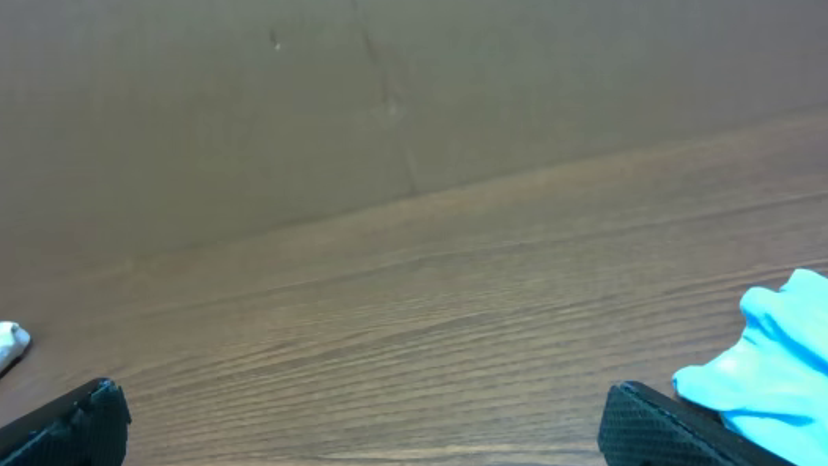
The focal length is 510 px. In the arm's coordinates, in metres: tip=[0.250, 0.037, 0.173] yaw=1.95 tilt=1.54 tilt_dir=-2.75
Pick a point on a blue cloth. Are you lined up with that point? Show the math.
Blue cloth: pixel (795, 356)
Going straight down, the gripper lands: below the picture
Offset right in the picture ≈ 0.185 m
Offset up in the picture ≈ 0.143 m
Picture right, in the arm's axes = (cos(yaw), sin(yaw)) = (cos(1.95), sin(1.95)) = (-0.370, 0.929)
Picture up, in the arm's axes = (-sin(yaw), cos(yaw)) = (-0.929, -0.370)
Move = offset right × picture right + offset up × picture up = 0.185 × (-0.370, 0.929) + 0.143 × (-0.929, -0.370) = (-0.201, 0.119) m
New position = tip + move = (0.250, 0.037) + (-0.201, 0.119) = (0.049, 0.156) m
Distance to move = √((-0.201)² + 0.119²) = 0.234 m
Lined up (within 0.02 m)? 0.234 ≥ 0.02, so no
